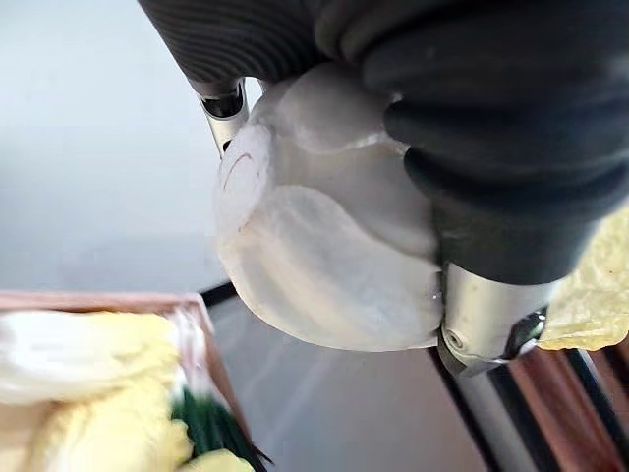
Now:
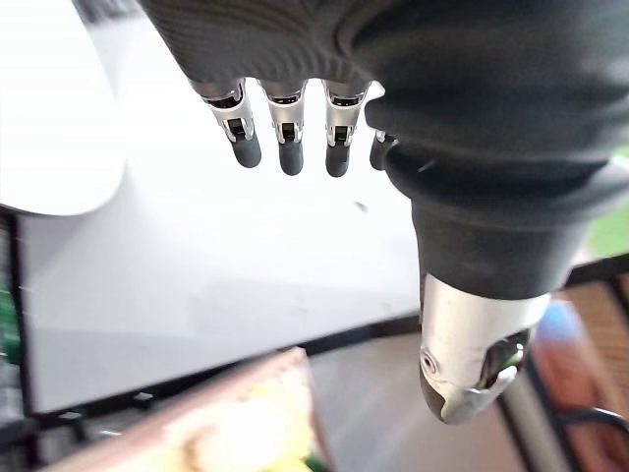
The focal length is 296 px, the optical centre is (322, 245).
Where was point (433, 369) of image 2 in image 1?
on the gripper
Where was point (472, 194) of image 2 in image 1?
on the gripper
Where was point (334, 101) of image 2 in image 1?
moved
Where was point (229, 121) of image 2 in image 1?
moved
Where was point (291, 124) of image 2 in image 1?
moved
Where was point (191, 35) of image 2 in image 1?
on the gripper
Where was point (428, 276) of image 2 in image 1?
on the gripper
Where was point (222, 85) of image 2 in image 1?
on the gripper
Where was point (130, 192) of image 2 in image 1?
out of view
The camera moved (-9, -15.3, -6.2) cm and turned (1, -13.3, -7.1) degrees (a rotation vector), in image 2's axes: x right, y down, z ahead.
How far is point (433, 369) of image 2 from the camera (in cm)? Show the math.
In image 1: it moves with the camera, so can't triangulate
Estimated depth: about 12.3 cm
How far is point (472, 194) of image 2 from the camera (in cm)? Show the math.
In image 1: it moves with the camera, so can't triangulate
Estimated depth: about 6.8 cm
